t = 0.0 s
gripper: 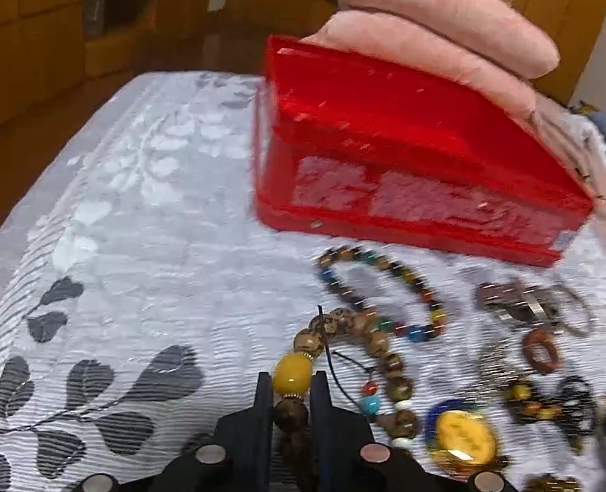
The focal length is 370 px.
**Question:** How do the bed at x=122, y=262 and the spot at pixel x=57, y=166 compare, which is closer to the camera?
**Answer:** the bed at x=122, y=262

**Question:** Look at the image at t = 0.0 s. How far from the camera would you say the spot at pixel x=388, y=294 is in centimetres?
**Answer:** 19.2cm

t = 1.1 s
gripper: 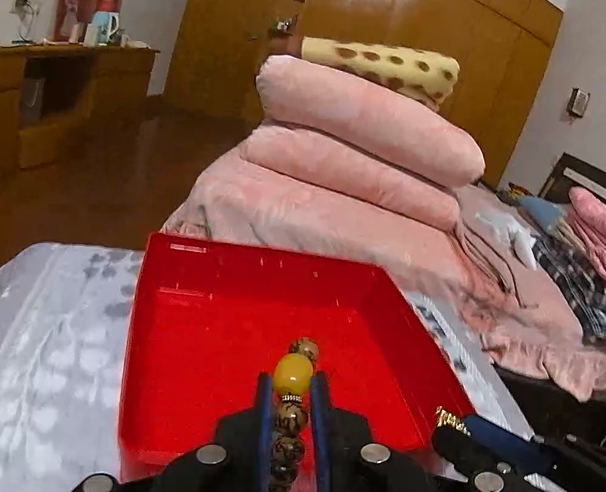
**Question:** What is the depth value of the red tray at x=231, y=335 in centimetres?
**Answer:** 33.6cm

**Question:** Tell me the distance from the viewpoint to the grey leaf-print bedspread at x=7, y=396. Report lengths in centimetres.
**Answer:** 18.9cm

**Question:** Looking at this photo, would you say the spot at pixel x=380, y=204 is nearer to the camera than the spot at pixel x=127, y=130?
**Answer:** yes

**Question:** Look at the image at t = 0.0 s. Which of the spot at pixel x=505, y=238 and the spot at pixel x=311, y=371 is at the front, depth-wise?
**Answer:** the spot at pixel x=311, y=371

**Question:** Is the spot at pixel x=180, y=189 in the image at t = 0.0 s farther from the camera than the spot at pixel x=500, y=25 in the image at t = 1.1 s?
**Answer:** no

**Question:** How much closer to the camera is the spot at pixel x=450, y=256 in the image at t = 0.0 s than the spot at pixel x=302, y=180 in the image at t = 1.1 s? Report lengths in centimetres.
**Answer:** 74.5cm

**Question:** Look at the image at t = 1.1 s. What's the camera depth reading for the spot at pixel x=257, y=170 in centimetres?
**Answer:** 94.4cm

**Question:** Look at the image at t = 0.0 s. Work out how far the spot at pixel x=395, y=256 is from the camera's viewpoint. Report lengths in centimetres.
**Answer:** 21.6cm

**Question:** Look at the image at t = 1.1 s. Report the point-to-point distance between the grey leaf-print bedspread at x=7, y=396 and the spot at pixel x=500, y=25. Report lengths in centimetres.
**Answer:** 386.4cm

